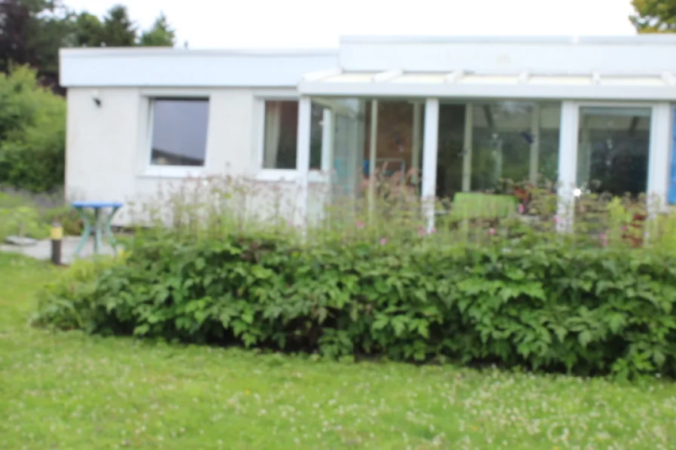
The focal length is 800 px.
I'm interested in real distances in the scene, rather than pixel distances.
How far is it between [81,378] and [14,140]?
1621 cm

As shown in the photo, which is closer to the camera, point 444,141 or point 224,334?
point 224,334

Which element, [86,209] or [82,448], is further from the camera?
[86,209]

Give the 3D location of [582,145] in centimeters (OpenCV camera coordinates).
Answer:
(309, -101, 1014)

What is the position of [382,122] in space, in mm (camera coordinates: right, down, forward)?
(648, -1481, 11555)

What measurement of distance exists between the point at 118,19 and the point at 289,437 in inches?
1561

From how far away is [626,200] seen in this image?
645 cm

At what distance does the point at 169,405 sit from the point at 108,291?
208cm

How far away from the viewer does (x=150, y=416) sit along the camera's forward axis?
4.64 meters

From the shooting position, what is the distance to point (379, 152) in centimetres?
1220

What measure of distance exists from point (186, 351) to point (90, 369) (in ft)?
2.85

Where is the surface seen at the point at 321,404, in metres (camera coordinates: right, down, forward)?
(-0.10, 1.12, 4.99)

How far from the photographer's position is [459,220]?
6.53 meters

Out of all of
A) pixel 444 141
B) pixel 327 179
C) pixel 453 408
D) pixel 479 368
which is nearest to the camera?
pixel 453 408

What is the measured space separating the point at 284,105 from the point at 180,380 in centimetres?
973

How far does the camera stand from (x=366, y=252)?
634 centimetres

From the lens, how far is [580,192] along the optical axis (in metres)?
7.89

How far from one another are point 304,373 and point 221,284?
1146 mm

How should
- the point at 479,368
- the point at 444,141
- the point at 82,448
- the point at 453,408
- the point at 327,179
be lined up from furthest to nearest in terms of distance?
1. the point at 444,141
2. the point at 327,179
3. the point at 479,368
4. the point at 453,408
5. the point at 82,448

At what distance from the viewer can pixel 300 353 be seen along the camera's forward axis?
20.4ft

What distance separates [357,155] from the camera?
12.0 metres

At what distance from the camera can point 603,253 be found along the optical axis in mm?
5906

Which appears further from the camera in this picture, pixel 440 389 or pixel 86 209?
pixel 86 209
